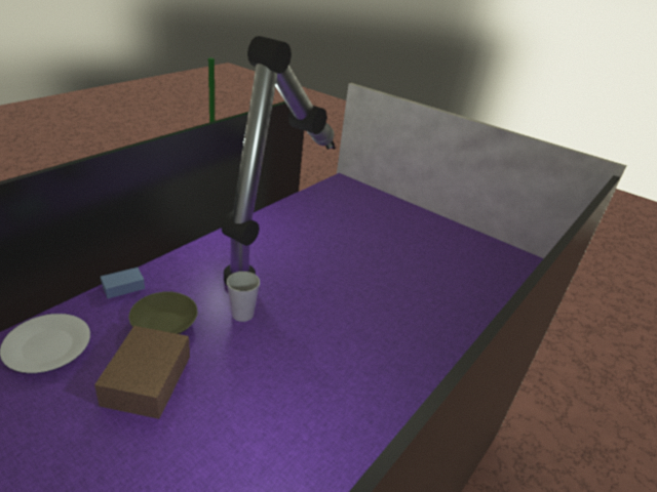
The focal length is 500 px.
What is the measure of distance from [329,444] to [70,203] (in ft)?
3.31

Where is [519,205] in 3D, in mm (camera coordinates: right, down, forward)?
(637, -136, 1723)

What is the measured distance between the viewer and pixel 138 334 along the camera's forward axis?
1.13 meters

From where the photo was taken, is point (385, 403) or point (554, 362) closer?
point (385, 403)

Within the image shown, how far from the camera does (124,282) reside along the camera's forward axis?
1330 millimetres

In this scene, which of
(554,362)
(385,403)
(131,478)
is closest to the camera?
(131,478)

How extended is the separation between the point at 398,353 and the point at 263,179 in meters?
1.09

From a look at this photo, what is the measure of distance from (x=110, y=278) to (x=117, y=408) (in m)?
0.43

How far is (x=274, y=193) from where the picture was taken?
2.21 m

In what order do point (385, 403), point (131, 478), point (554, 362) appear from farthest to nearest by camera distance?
point (554, 362)
point (385, 403)
point (131, 478)

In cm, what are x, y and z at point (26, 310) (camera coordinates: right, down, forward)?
(-91.5, 19.4, 145.1)

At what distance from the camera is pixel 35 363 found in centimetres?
110.1

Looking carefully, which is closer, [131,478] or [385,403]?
[131,478]

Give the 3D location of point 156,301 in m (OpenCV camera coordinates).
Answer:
(-0.458, 0.149, 1.302)

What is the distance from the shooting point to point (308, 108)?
1.29 m

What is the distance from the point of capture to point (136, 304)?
49.56 inches

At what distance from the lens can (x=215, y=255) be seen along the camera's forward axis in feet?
5.05

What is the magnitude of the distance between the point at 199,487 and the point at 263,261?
74.1 cm

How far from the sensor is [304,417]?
1.08 m

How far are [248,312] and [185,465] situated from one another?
1.415ft

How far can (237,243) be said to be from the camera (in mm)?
1346

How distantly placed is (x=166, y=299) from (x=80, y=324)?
21.9cm
